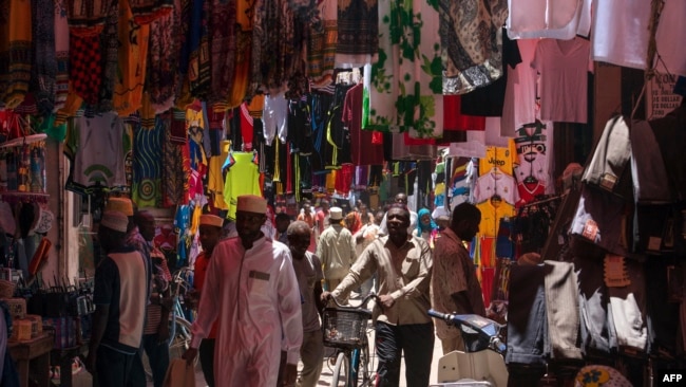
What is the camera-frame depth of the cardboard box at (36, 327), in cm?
689.5
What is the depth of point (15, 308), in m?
6.76
